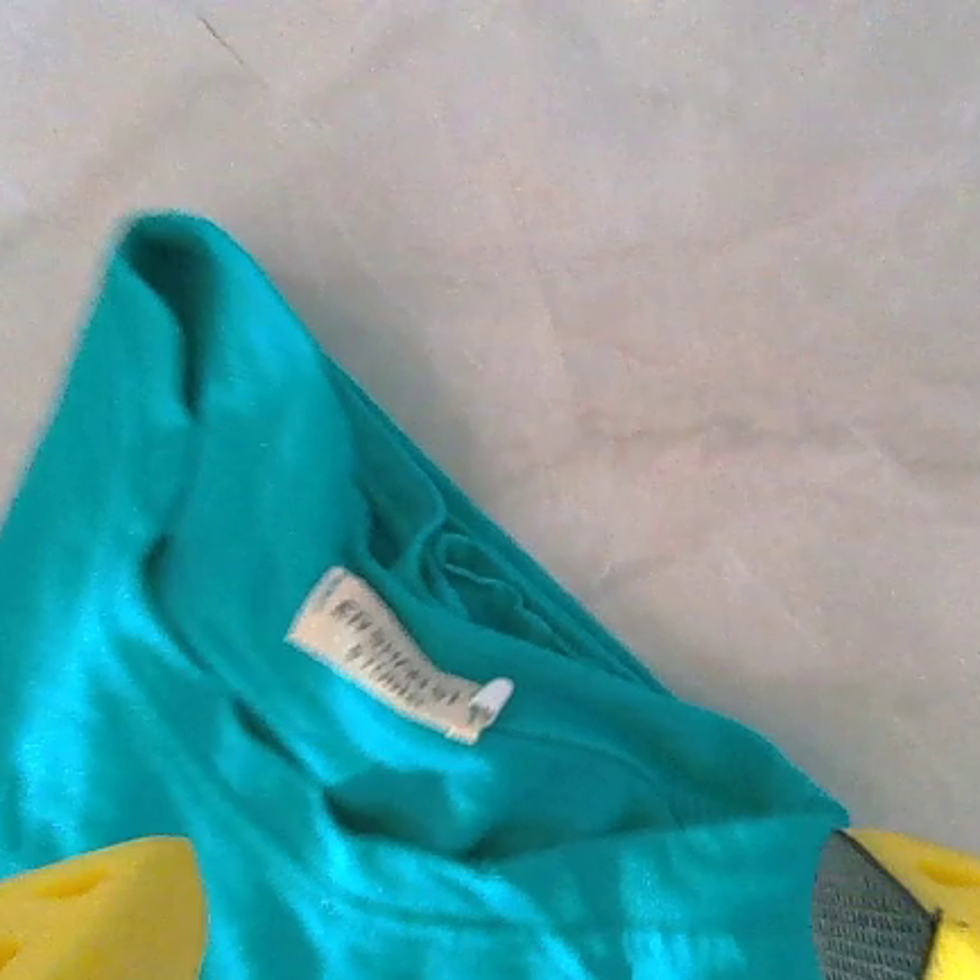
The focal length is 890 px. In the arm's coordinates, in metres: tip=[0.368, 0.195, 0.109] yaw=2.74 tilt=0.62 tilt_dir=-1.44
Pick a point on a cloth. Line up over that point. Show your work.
Cloth: pixel (566, 899)
Going straight down, the gripper lands at: (650, 760)
Gap right in the picture ≈ -0.015 m
Gap up in the picture ≈ -0.025 m
Picture right, in the arm's axes = (cos(yaw), sin(yaw)) = (cos(2.74), sin(2.74)) = (-0.920, 0.391)
Picture up, in the arm's axes = (-sin(yaw), cos(yaw)) = (-0.391, -0.920)
Move = gap right * picture right + gap up * picture up = -0.015 * (-0.920, 0.391) + (-0.025) * (-0.391, -0.920) = (0.024, 0.017) m
Target = tip + move = (0.368, 0.195) + (0.024, 0.017) = (0.392, 0.212) m
Distance to move = sqrt(0.024^2 + 0.017^2) = 0.029 m
Lined up already (within 0.02 m)? 0.029 >= 0.02, so no
